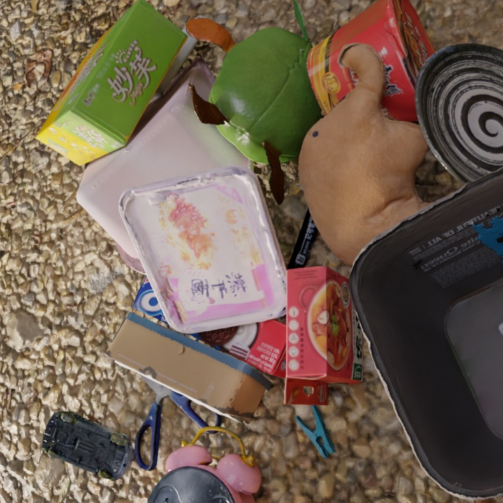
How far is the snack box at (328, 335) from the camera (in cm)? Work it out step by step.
Edge pixels: (324, 266), (322, 405)
Physical span ≈ 13.9 cm
Apparent span = √((324 - 322)² + (405 - 266)²) = 139 px
Focal length ≈ 640 px
Depth = focal length × physical span / apparent span = 640 × 13.9 / 139 = 64.0 cm
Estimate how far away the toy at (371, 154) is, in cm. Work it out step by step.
Edge pixels: (352, 45), (352, 264)
Physical span ≈ 21.4 cm
Apparent span = 264 - 45 = 219 px
Depth = focal length × physical span / apparent span = 640 × 21.4 / 219 = 62.5 cm
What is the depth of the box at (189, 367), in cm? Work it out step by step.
Edge pixels: (117, 331), (261, 403)
Physical span ≈ 17.5 cm
Apparent span = √((261 - 117)² + (403 - 331)²) = 161 px
Depth = focal length × physical span / apparent span = 640 × 17.5 / 161 = 69.6 cm
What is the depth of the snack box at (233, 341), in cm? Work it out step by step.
Edge pixels: (138, 290), (285, 353)
Physical span ≈ 18.0 cm
Apparent span = √((285 - 138)² + (353 - 290)²) = 160 px
Depth = focal length × physical span / apparent span = 640 × 18.0 / 160 = 72.0 cm
